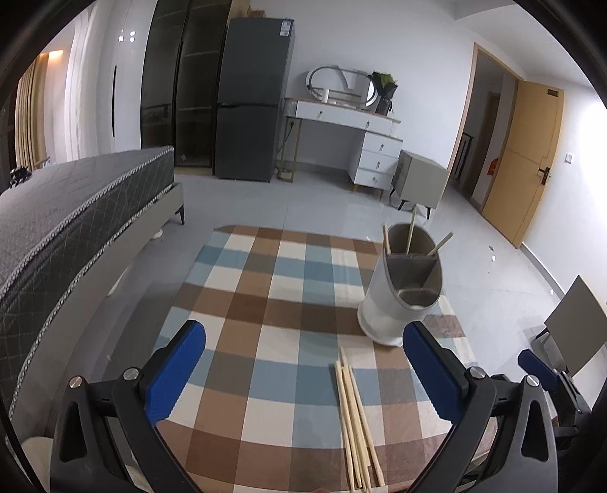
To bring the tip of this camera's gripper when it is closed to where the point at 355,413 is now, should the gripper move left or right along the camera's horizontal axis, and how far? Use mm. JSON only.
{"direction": "right", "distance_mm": 72}

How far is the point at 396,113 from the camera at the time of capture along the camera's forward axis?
6.003 feet

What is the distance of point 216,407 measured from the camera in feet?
0.812

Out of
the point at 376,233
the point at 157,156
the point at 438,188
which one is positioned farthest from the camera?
the point at 438,188

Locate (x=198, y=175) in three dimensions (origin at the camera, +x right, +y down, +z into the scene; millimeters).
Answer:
(-924, -737, 1831)

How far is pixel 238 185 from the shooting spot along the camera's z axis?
1752mm

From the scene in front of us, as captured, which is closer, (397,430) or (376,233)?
(397,430)

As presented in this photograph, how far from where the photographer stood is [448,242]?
153.9cm

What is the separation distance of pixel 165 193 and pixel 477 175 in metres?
4.323

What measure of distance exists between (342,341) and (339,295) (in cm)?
10.9

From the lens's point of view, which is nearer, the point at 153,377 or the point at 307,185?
the point at 153,377

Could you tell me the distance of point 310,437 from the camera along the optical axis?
23.4 cm

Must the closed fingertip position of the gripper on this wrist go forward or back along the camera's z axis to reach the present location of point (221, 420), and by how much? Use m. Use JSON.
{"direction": "forward", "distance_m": 0.104}

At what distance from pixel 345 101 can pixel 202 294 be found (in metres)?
2.159

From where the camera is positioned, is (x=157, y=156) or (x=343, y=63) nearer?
(x=157, y=156)

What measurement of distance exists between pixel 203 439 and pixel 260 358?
5.93 inches

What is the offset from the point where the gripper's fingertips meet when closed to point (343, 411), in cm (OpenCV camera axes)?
(5.6, 17.2, 13.5)

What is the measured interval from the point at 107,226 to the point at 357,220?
56.32 inches

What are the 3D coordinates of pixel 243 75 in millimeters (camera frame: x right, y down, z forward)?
(-434, -1341, 1280)

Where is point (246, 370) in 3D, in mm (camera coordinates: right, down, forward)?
(-80, 160, 302)

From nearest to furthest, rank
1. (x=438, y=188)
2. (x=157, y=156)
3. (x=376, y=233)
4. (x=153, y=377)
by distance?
(x=153, y=377) < (x=157, y=156) < (x=376, y=233) < (x=438, y=188)

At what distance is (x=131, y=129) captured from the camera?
5.008ft

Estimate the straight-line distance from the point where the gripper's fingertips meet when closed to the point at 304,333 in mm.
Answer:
255

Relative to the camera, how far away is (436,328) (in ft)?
1.340

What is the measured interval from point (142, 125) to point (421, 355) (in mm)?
2463

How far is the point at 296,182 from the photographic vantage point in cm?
194.7

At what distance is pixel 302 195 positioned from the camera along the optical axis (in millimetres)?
1757
